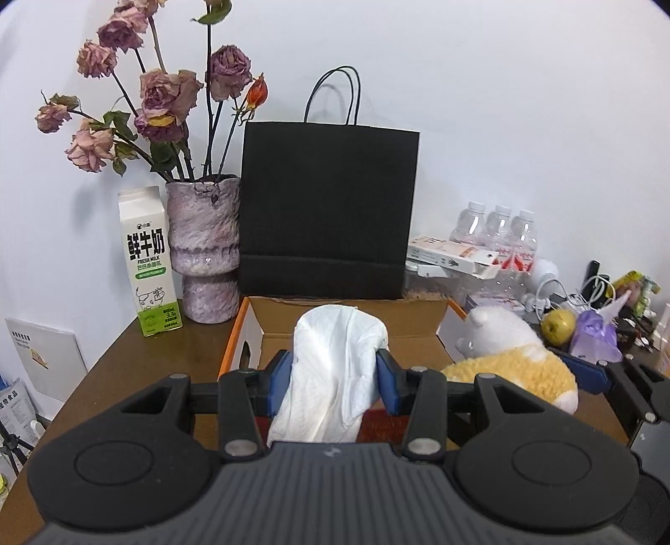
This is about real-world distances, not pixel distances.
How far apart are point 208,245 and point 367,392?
39.0cm

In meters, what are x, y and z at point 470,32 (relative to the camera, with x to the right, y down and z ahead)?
(0.269, -0.483, 0.424)

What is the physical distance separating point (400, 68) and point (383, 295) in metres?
0.41

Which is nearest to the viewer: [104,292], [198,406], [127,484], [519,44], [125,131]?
[127,484]

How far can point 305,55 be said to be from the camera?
451mm

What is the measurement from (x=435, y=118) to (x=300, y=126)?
26.4cm

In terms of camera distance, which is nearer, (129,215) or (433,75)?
(129,215)

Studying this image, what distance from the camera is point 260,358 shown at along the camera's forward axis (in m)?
0.44

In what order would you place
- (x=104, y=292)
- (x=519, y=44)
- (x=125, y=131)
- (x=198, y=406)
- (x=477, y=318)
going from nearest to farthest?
(x=198, y=406), (x=477, y=318), (x=125, y=131), (x=519, y=44), (x=104, y=292)

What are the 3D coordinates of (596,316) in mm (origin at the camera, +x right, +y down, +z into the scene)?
(492, 69, 428)

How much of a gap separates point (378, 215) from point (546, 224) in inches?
16.99

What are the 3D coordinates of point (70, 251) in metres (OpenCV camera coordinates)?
(-0.649, -0.069, 0.566)

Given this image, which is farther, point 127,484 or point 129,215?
point 129,215

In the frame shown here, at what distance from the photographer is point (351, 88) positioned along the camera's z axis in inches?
18.82

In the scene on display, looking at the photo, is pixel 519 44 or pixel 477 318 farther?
pixel 519 44

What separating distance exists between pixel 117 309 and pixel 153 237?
0.36 m

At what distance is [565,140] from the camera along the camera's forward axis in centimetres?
50.1

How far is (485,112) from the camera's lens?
0.49m

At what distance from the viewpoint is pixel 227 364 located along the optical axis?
31.1cm

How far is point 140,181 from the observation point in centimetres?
52.2

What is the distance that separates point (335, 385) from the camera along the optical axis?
136 mm

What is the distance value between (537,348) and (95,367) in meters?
0.54

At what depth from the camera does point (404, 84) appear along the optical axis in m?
0.47
